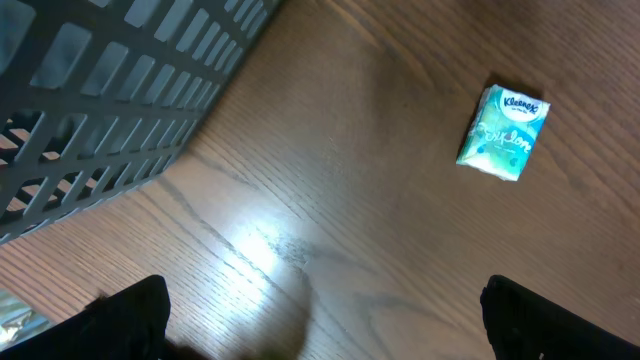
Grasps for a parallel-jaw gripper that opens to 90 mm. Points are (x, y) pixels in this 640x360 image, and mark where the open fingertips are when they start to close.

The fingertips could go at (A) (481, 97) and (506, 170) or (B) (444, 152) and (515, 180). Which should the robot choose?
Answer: B

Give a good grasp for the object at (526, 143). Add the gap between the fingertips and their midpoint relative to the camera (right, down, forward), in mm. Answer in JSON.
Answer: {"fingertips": [[447, 131], [530, 162]], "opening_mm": 84, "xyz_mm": [157, -32, 306]}

